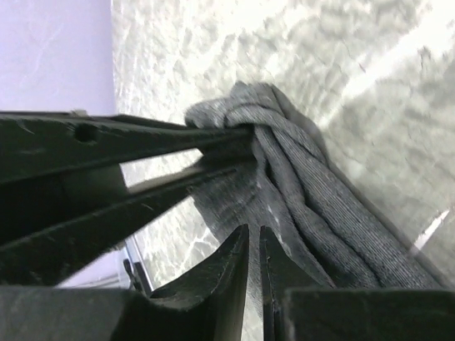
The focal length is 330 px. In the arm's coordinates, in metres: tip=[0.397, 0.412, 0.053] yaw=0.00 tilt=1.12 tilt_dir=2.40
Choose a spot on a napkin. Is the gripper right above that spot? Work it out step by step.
Napkin: at (304, 192)
Spot straight below the gripper: (253, 234)
Gap right in the image ≈ 0.010 m
Gap up in the image ≈ 0.018 m
Image right, in the arm's axes = (cos(yaw), sin(yaw)) = (cos(0.00), sin(0.00)) = (1.000, 0.000)
Image up, in the arm's axes = (-sin(yaw), cos(yaw)) = (0.000, 1.000)
Move = gap right × image right + gap up × image up = 0.010 × (1.000, 0.000) + 0.018 × (0.000, 1.000) = (0.010, 0.018) m
Goal = tip + move = (0.397, 0.412) + (0.010, 0.018) = (0.407, 0.430) m
Length of the move = √(0.010² + 0.018²) = 0.021 m
Lined up (within 0.02 m)? 0.021 ≥ 0.02, so no
